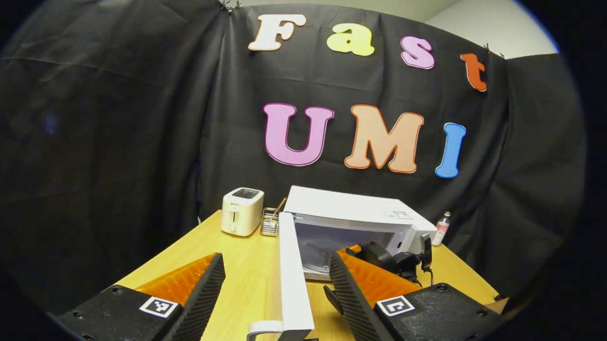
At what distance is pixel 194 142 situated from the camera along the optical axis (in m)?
0.883

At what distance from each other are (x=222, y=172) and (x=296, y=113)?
493 millimetres

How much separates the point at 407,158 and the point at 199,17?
1.272 metres

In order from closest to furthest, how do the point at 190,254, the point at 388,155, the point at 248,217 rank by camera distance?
the point at 190,254
the point at 248,217
the point at 388,155

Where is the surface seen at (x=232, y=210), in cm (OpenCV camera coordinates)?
(-25.8, 17.1, 71.8)

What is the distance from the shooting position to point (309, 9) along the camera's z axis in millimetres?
849

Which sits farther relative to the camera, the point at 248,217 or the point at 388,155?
the point at 388,155

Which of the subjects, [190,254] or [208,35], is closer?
[190,254]

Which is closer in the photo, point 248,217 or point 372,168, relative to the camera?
point 248,217

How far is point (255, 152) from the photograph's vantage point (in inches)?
38.95

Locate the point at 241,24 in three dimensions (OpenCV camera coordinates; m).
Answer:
(-0.318, -0.936, 0.861)

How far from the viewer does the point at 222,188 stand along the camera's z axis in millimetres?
1001

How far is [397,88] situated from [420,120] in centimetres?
20.9

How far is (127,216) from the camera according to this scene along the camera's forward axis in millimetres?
529

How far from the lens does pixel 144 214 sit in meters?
0.619

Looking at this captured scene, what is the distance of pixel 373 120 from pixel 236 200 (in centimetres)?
70.4

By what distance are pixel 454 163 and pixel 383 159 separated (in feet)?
1.421

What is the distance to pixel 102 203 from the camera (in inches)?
16.42

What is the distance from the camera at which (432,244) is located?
2.765 ft

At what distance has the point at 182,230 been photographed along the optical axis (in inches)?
34.58

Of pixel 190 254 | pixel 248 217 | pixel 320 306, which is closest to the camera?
pixel 320 306

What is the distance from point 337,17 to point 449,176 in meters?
1.132

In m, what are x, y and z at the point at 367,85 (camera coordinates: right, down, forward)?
(0.323, -0.459, 0.904)
